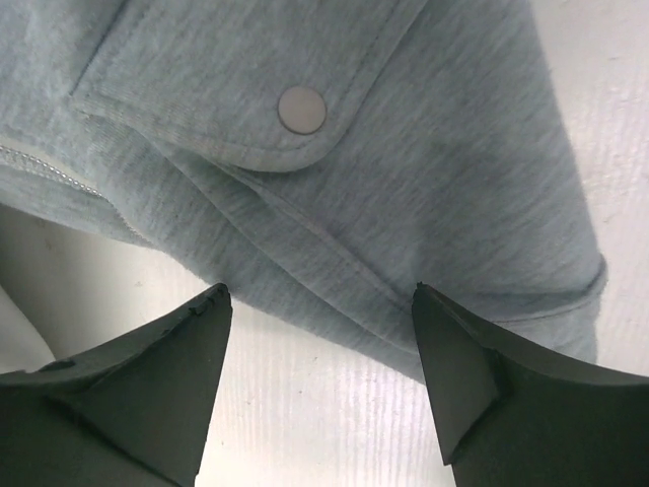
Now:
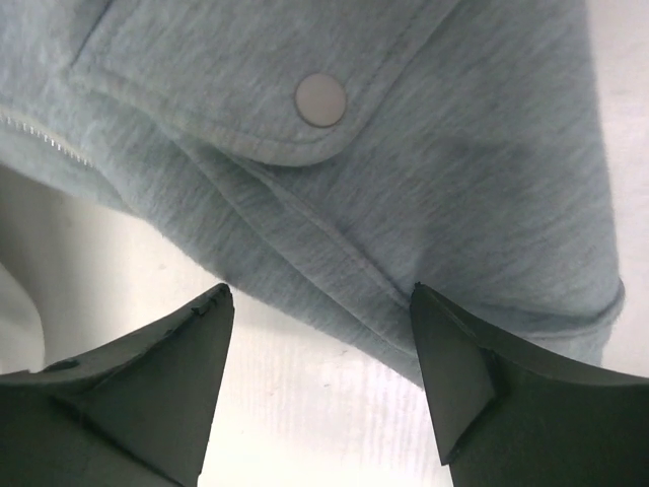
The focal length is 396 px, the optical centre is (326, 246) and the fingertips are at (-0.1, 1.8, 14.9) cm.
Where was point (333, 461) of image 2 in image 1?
[311, 467]
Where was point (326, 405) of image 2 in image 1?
[300, 412]
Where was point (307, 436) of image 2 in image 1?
[285, 444]
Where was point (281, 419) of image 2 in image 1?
[259, 428]
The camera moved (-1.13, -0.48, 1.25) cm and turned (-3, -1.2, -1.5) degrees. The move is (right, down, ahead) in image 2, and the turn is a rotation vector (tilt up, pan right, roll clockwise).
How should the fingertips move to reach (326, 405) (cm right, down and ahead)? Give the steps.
Same point in image 1: (300, 412)
Lens distortion: small
With the camera's turn undone = (300, 412) rotated by (3, 1.2, 1.5) degrees = (305, 387)
Shift in x = 305 - 326 = -21 px
Pixels from centre = 305 - 326 = -21 px
Depth = (focal length * move right - pixels from centre * move ahead) / shift = (396 * (-1.13) - (-21) * 1.25) / (-21) = (-447.48 - (-26.25)) / (-21) = -421.23 / (-21) = 20.1 cm
Right of the camera = (x - centre x) * depth / focal length = (326 - 326) * 20.1 / 396 = 0.0 cm
Down from the camera = (y - centre y) * depth / focal length = (405 - 246) * 20.1 / 396 = 8.1 cm
From the fingertips = (right, down, depth) - fingertips = (0.0, 8.1, 20.1) - (-0.1, 1.8, 14.9) = (0.1, 6.3, 5.2) cm
If I closed now, would that point be between the fingertips? no
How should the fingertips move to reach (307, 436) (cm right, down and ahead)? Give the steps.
Same point in image 1: (285, 444)
Lens distortion: small
With the camera's turn undone = (285, 444) rotated by (3, 1.2, 1.5) degrees = (289, 417)
Shift in y = 417 - 436 = -19 px
Pixels from centre = 417 - 246 = 171 px
Depth = (focal length * move down - pixels from centre * move ahead) / shift = (396 * (-0.48) - 171 * 1.25) / (-19) = (-190.08 - 213.75) / (-19) = -403.83 / (-19) = 21.3 cm
Right of the camera = (x - centre x) * depth / focal length = (307 - 326) * 21.3 / 396 = -1.0 cm
Down from the camera = (y - centre y) * depth / focal length = (436 - 246) * 21.3 / 396 = 10.2 cm
From the fingertips = (right, down, depth) - fingertips = (-1.0, 10.2, 21.3) - (-0.1, 1.8, 14.9) = (-0.9, 8.4, 6.4) cm
If I closed now, would that point be between the fingertips? no
